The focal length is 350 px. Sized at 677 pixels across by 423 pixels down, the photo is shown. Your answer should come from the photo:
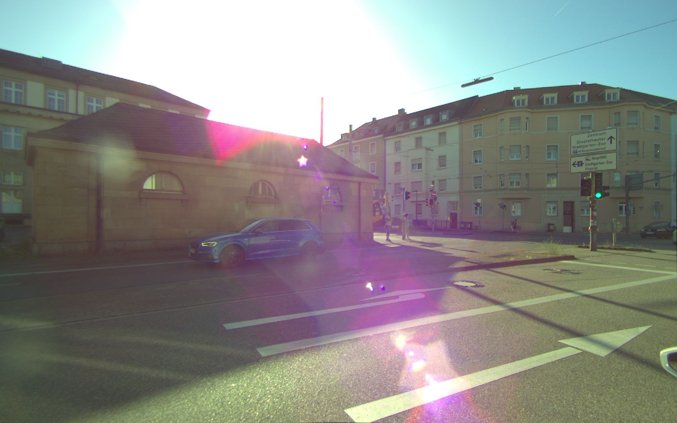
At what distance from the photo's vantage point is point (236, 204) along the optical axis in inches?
606

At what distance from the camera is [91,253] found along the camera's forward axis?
1138cm

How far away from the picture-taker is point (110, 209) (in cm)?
1213

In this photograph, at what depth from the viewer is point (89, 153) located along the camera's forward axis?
38.4ft

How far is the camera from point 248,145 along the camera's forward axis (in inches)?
659

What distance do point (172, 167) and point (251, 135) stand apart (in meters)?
5.19

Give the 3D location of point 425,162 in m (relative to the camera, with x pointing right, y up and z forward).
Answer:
(12.75, 7.52, 52.60)

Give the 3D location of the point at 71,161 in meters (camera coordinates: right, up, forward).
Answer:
(-8.78, 1.65, 11.32)

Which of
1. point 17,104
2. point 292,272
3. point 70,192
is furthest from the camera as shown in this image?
point 17,104

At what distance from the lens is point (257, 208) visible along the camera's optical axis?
1609 cm

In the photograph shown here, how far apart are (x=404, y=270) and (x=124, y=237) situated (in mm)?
10167

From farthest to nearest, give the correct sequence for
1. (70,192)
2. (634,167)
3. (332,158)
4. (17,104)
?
(634,167)
(17,104)
(332,158)
(70,192)

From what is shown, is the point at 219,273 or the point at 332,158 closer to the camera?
the point at 219,273

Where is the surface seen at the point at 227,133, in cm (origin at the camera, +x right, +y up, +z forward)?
(-547, 370, 1669)

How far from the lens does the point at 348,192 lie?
20035 mm

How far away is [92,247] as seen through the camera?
11.8 metres

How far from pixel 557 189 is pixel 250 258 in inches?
1744

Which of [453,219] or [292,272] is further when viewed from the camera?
[453,219]

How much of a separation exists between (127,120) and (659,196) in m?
56.3

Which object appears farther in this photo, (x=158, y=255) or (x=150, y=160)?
(x=150, y=160)

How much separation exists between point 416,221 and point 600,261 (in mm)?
34867

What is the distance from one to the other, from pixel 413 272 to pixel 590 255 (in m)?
8.21

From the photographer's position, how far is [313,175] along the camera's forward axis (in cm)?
1823
